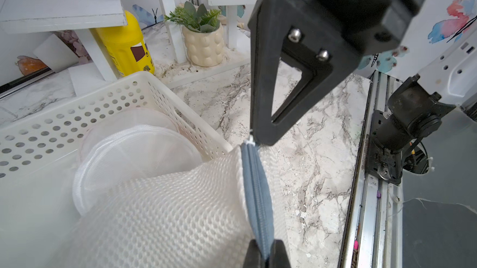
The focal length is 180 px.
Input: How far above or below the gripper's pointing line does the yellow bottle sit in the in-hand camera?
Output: Up 9.9 cm
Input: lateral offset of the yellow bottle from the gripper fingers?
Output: Left 26.8 cm
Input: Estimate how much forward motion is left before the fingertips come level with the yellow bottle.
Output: 33.3 cm
